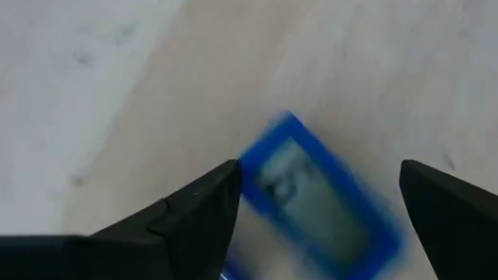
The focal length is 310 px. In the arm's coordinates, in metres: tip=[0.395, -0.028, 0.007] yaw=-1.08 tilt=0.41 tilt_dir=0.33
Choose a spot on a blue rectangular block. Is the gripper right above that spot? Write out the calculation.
Blue rectangular block: at (316, 194)
Where the gripper would land: (314, 166)
Gap right in the picture ~ 0.001 m
Gap up in the picture ~ -0.011 m
Picture right, in the arm's axes = (cos(yaw), sin(yaw)) = (cos(-1.08), sin(-1.08)) = (0.471, -0.882)
Picture up, in the arm's axes = (-sin(yaw), cos(yaw)) = (0.882, 0.471)
Move = gap right * picture right + gap up * picture up = 0.001 * (0.471, -0.882) + (-0.011) * (0.882, 0.471) = (-0.009, -0.006) m
Goal = tip + move = (0.395, -0.028) + (-0.009, -0.006) = (0.386, -0.034) m
Distance to move = sqrt((-0.009)**2 + (-0.006)**2) = 0.011 m
Lined up (within 0.02 m)? 0.011 < 0.02, so yes
